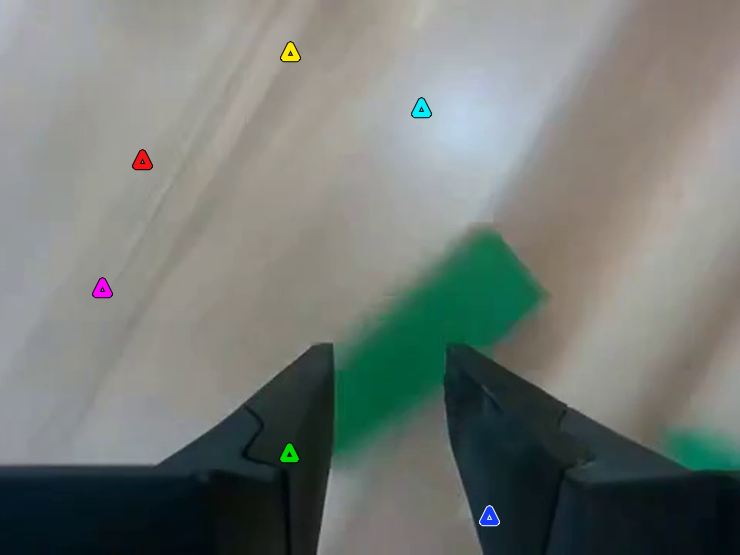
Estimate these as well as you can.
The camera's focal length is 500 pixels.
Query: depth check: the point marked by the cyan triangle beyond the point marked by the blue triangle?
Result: Yes.
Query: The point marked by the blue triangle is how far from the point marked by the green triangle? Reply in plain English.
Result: It's about 4.1 centimeters.
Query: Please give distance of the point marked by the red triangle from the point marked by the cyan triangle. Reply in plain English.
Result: They're about 7.6 centimeters apart.
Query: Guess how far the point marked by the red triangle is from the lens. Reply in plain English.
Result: Roughly 12.8 centimeters.
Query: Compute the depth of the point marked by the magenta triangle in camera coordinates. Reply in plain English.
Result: It's about 12.9 centimeters away.
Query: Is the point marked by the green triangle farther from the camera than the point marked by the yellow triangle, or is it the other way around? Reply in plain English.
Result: My answer is the point marked by the yellow triangle.
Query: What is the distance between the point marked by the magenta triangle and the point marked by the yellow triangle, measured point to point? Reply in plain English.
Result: About 8.0 centimeters.
